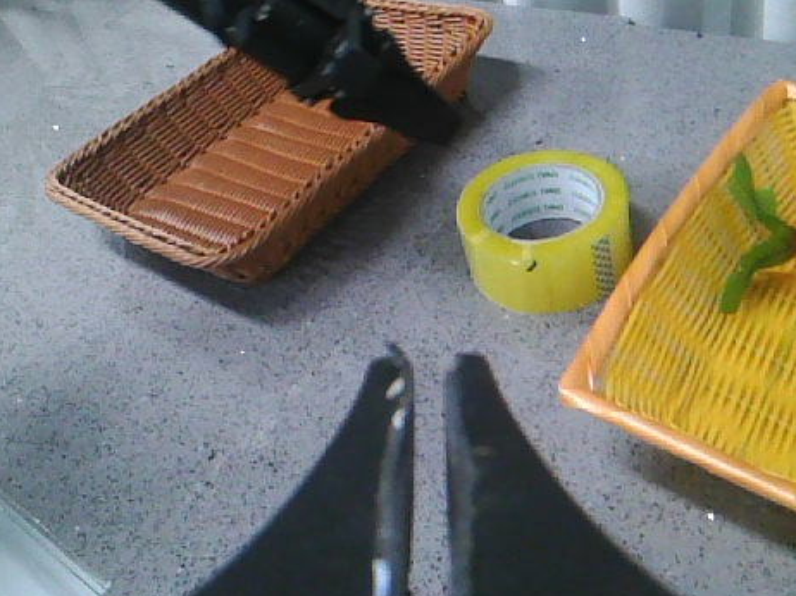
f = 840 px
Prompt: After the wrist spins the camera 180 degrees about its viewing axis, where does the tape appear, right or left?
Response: Left.

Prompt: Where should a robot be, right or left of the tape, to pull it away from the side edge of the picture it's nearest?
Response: Left.

